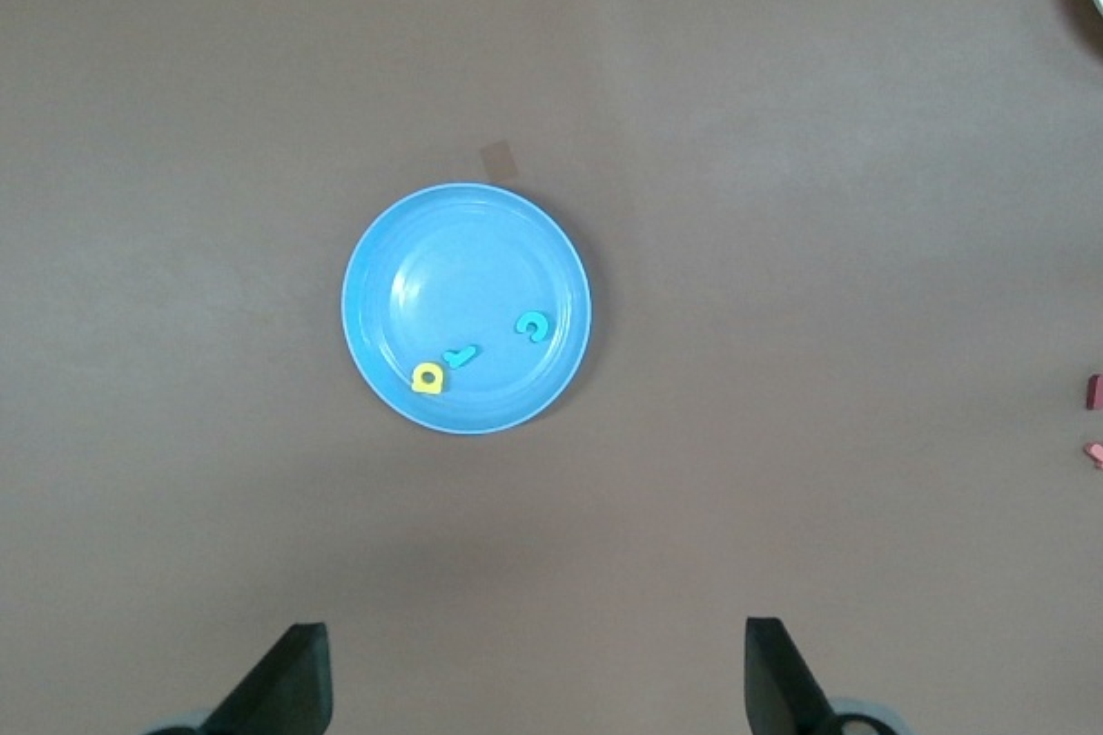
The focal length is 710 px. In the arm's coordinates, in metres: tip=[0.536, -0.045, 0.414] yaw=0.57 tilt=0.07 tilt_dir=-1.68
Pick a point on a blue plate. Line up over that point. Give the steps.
Blue plate: pixel (461, 267)
Going straight down, the gripper lands at: (597, 372)
Offset right in the image ≈ -0.107 m
Offset up in the image ≈ 0.087 m
Image right, in the arm's axes = (cos(yaw), sin(yaw)) = (cos(0.57), sin(0.57)) = (0.842, 0.540)
Image up, in the arm's axes = (-sin(yaw), cos(yaw)) = (-0.540, 0.842)
Move = offset right × image right + offset up × image up = -0.107 × (0.842, 0.540) + 0.087 × (-0.540, 0.842) = (-0.137, 0.015) m
Target = tip + move = (0.536, -0.045) + (-0.137, 0.015) = (0.399, -0.030) m
Length of the move = √((-0.137)² + 0.015²) = 0.138 m
Already lined up (within 0.02 m)? 0.138 ≥ 0.02, so no
